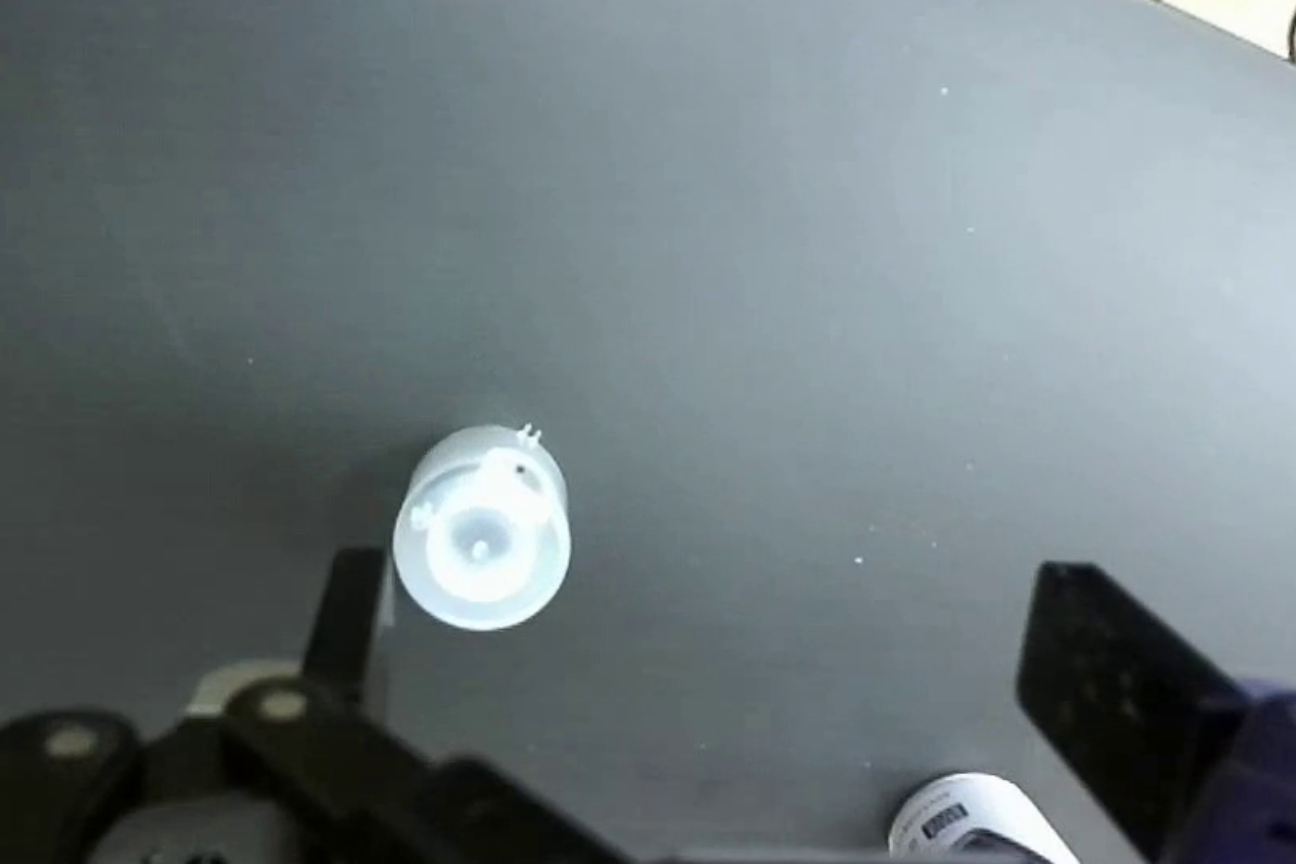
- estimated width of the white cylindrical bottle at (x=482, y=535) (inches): 2.3
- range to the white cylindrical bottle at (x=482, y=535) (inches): 15.6
